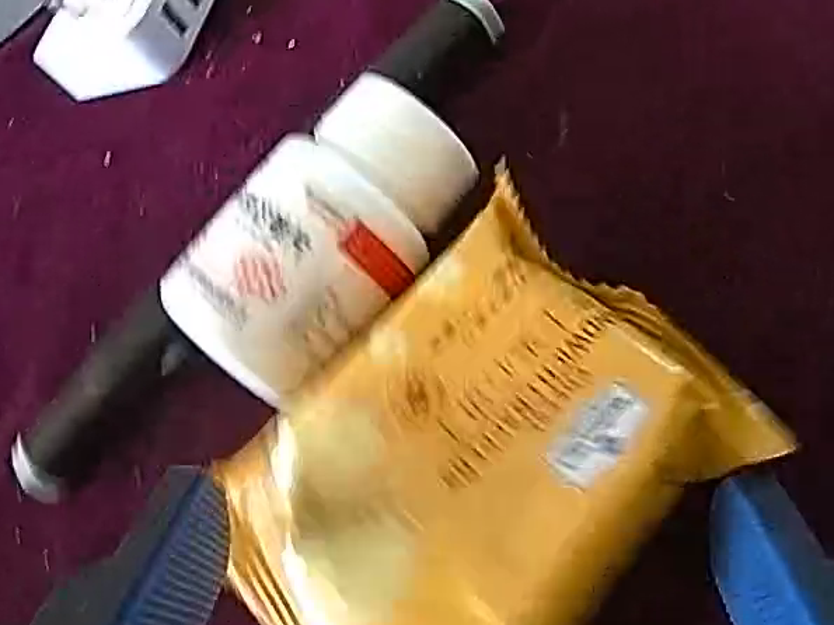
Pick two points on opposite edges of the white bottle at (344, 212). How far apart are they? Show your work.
Actual span ≈ 5.7 cm
Edges: (211, 360), (434, 114)
Span in the image = √((434 - 211)² + (360 - 114)²) = 332 px
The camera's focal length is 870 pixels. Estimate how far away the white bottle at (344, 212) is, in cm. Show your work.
Depth = focal length × actual span / span in the image = 870 × 5.7 / 332 = 14.9 cm
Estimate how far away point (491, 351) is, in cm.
11.9
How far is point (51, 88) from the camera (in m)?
0.27
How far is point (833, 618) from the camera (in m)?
0.08
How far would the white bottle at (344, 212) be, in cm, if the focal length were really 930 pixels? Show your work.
Depth = focal length × actual span / span in the image = 930 × 5.7 / 332 = 16.0 cm
